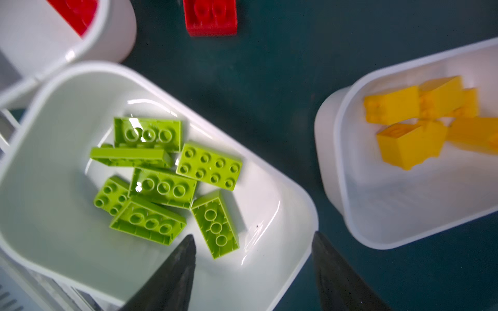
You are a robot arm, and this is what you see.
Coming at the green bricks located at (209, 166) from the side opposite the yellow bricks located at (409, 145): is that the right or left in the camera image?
left
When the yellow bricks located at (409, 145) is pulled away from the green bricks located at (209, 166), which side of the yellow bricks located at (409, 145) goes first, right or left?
right
